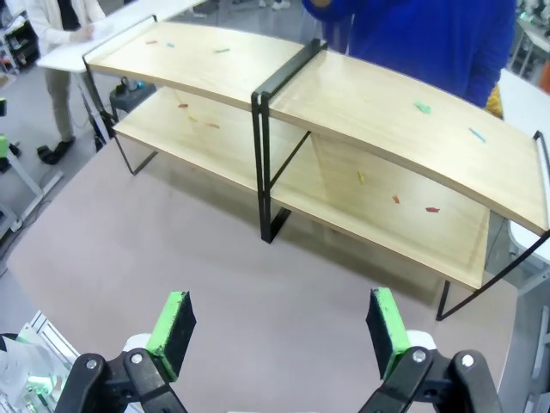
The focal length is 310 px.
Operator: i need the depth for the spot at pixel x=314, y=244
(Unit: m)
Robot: Roughly 0.653 metres from the viewpoint.
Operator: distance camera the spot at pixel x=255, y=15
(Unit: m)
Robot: I'd say 2.982 metres.
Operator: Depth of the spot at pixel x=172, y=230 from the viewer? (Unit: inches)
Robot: Estimated at 26.4 inches.
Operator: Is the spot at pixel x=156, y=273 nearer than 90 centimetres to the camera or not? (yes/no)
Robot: yes
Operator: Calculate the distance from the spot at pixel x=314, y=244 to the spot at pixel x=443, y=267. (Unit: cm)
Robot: Best guess: 28.2 centimetres.
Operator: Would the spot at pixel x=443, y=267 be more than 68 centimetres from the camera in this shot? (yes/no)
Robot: no
